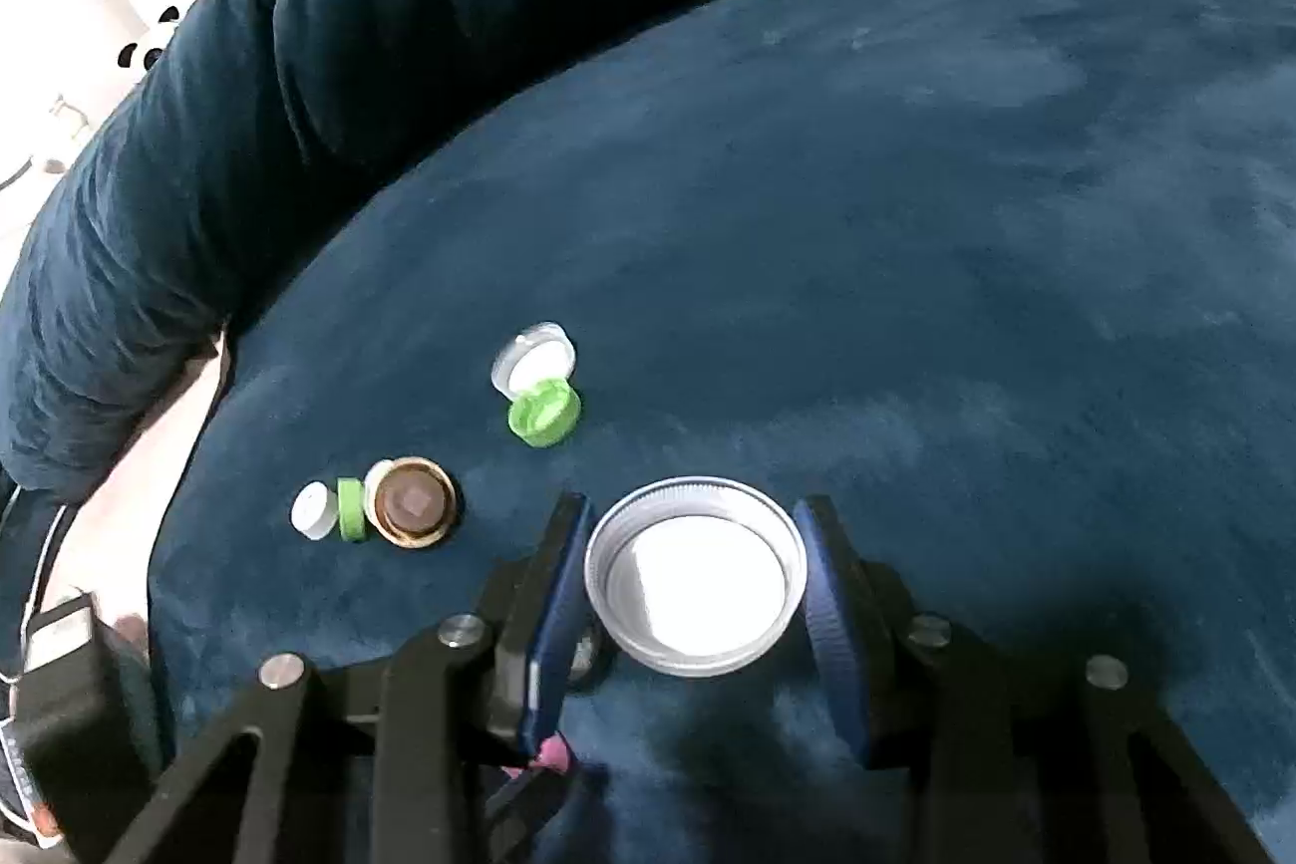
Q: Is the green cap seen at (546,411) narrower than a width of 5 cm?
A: Yes
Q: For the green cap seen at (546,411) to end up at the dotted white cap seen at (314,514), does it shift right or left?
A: Left
